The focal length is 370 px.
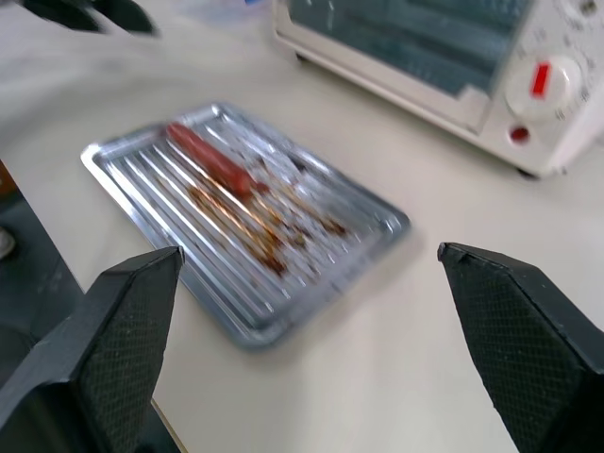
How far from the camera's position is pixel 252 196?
28.5 cm

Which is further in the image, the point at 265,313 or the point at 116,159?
the point at 116,159

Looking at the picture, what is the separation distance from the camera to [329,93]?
0.413 m

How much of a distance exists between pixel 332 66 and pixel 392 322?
11.17 inches

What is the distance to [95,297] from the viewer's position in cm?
7.0

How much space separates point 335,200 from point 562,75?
0.171 metres

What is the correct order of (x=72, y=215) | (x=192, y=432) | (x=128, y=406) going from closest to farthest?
1. (x=128, y=406)
2. (x=192, y=432)
3. (x=72, y=215)

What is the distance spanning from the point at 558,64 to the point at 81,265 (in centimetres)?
34.0

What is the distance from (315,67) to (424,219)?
27.7 cm

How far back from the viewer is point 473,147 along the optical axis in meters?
0.339

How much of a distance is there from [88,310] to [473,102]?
317mm

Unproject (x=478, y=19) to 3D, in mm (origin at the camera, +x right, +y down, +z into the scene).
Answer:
(136, -155, 275)

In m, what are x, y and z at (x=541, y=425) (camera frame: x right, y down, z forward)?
(0.042, 0.035, 0.064)

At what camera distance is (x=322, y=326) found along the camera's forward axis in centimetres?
21.1

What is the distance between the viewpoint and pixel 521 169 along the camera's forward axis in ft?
1.029

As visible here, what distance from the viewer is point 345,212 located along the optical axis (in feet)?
0.904

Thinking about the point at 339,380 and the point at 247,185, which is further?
the point at 247,185

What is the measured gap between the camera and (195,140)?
32.5cm

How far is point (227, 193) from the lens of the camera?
28.7cm

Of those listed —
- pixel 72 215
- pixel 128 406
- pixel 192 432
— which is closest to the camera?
pixel 128 406

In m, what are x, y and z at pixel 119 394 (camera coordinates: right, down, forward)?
(-0.031, 0.030, 0.065)

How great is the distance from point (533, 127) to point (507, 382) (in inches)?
10.35

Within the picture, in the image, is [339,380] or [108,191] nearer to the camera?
[339,380]
